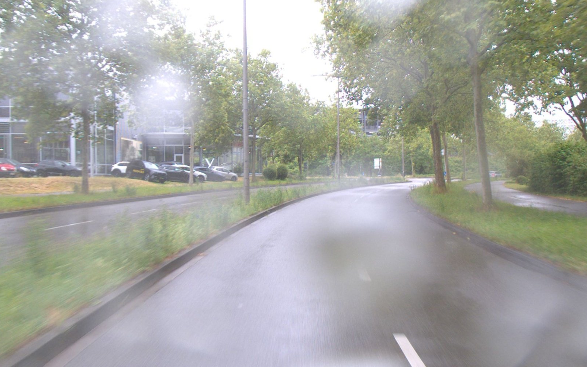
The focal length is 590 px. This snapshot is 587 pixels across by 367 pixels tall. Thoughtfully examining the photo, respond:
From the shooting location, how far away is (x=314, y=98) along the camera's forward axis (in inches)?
2931

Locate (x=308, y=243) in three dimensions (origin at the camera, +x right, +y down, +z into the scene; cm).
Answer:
(33, 126, 1309)

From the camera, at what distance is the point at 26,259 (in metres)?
7.44

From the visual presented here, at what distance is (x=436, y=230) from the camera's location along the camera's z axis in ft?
54.4

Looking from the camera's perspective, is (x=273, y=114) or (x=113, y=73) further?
(x=273, y=114)

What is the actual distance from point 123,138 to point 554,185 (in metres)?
45.3

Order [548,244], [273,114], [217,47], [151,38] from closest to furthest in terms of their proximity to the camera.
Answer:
[548,244] < [151,38] < [217,47] < [273,114]

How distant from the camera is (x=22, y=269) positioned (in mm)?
6997

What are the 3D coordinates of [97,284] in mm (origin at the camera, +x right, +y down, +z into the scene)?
(-2204, 1083, 6673)

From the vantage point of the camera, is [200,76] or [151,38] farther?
[200,76]

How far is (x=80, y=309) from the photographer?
571cm

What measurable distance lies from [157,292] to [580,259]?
6592 mm

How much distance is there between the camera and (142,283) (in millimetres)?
7468

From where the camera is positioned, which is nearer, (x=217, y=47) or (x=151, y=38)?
(x=151, y=38)

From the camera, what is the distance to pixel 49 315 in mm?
5251

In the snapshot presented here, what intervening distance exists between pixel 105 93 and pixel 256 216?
597 inches

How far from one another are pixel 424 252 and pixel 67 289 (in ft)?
24.2

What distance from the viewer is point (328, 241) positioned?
13526mm

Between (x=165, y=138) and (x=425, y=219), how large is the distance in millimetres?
57729

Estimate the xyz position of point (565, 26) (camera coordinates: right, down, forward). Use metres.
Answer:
(5.47, -3.01, 11.75)

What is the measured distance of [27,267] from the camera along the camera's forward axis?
7136 mm

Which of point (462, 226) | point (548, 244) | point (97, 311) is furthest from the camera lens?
point (462, 226)

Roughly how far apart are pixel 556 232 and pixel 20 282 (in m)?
10.6
